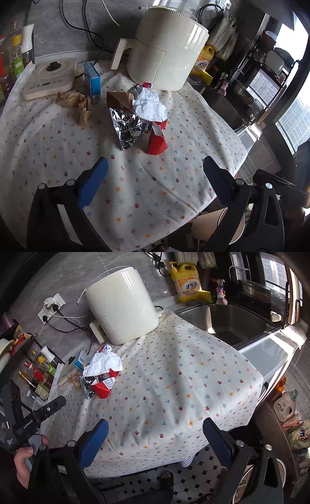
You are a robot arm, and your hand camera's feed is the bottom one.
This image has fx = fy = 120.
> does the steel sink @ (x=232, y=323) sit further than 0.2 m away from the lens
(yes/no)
Yes.
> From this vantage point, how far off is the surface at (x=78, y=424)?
About 25.3 cm.
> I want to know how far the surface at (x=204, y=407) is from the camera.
About 18.3 cm.
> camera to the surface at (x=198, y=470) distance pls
About 77.3 cm.
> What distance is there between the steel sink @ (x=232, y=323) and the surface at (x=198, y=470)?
About 107.4 cm.
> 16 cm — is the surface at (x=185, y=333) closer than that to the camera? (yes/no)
No.
